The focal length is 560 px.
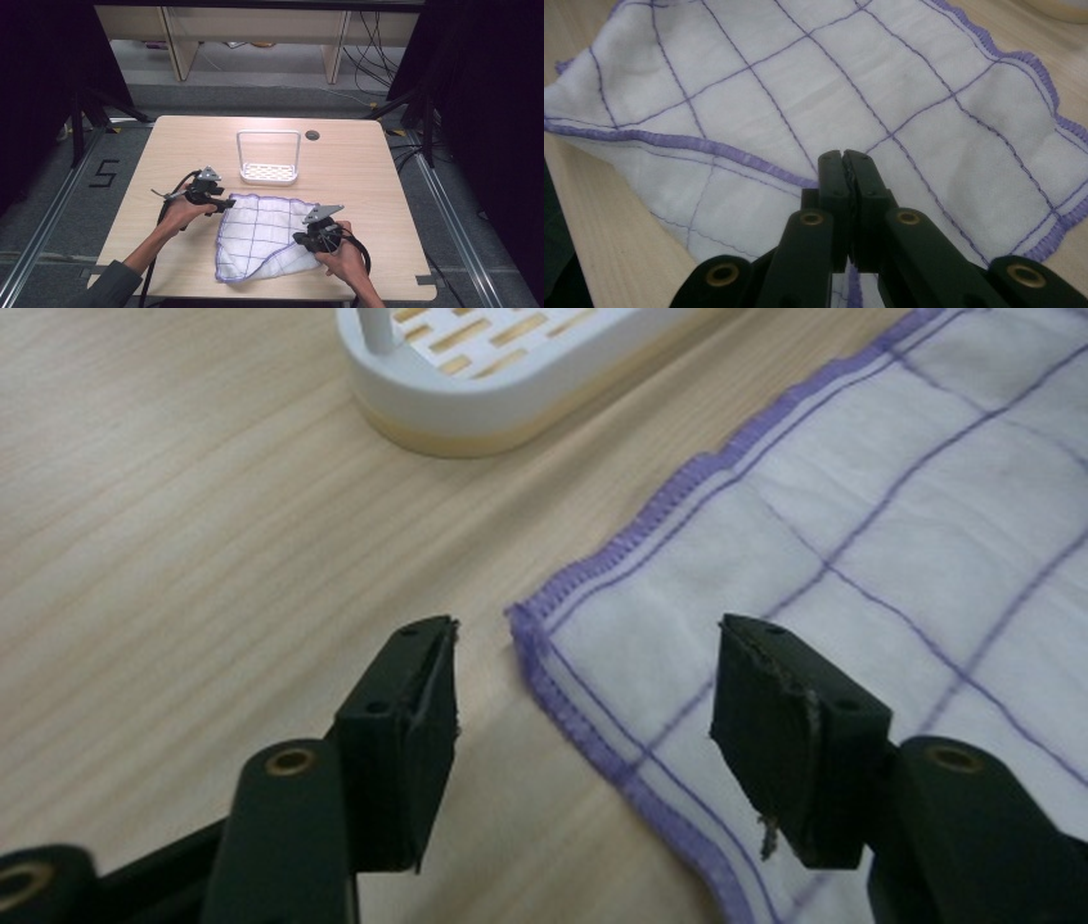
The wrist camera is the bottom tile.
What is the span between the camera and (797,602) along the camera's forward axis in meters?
0.15

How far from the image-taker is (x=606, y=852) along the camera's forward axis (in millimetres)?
118

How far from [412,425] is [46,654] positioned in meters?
0.10

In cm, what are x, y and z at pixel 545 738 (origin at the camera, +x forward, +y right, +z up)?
(12.8, 0.0, -2.8)

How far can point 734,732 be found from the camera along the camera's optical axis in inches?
3.62

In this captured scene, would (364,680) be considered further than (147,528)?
No

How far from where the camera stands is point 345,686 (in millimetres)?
131

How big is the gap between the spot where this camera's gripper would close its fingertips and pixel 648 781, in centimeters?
3.5

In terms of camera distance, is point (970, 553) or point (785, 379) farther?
point (785, 379)

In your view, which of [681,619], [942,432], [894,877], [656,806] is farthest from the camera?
[942,432]

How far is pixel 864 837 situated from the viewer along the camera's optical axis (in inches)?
2.83

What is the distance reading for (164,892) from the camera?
0.199 ft

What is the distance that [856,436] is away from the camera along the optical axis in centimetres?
17.5

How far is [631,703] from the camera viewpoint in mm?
133

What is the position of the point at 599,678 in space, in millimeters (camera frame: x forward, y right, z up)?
(135, 13, -15)

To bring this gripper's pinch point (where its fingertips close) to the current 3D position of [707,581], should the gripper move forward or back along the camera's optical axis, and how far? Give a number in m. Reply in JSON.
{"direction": "forward", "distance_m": 0.035}

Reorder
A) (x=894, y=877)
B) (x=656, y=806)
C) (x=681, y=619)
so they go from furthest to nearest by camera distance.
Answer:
(x=681, y=619) > (x=656, y=806) > (x=894, y=877)

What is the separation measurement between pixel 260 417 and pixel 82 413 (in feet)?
0.17

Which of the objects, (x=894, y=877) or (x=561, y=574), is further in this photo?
(x=561, y=574)

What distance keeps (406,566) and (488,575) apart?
2.2cm

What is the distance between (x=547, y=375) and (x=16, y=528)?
14.5cm

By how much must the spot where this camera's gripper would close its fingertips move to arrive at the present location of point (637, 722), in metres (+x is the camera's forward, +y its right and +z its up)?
(0.017, 0.012, -0.017)

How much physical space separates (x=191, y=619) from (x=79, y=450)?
0.07 m

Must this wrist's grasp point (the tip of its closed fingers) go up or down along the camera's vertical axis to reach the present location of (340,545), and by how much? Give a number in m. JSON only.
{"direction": "up", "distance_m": 0.026}

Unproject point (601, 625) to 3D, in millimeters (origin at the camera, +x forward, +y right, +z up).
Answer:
(141, 15, -2)

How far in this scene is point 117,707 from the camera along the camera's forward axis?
4.94 inches

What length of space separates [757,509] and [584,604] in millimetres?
61
